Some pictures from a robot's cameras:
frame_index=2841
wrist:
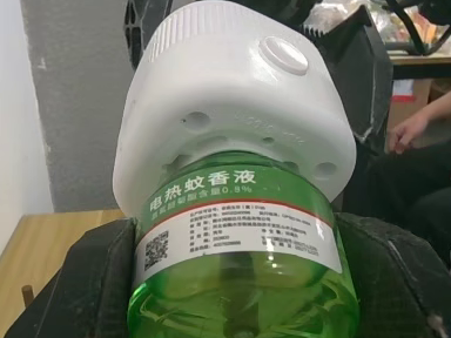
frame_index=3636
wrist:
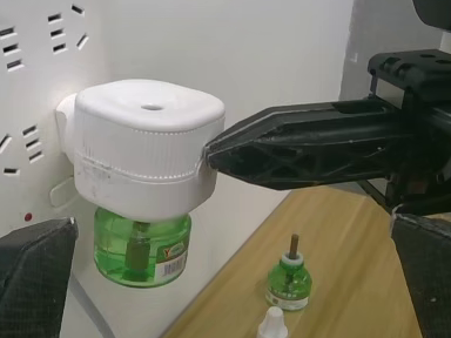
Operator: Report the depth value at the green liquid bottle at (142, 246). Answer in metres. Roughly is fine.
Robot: 0.19
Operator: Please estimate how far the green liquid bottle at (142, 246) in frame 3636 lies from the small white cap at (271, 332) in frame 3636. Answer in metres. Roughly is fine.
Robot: 0.24
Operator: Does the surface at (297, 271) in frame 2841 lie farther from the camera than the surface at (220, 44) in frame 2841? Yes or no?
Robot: no
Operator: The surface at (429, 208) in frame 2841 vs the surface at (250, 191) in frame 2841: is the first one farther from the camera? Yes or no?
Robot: yes
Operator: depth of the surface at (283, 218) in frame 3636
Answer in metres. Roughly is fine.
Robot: 0.60
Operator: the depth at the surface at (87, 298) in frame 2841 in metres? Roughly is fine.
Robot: 0.06
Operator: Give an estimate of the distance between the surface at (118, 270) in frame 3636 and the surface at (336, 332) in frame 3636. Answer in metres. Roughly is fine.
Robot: 0.30
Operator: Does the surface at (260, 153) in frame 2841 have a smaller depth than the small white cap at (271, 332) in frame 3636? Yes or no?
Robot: yes
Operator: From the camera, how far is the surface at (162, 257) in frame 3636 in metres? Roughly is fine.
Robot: 0.19
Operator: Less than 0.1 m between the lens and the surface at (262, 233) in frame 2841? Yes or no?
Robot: yes
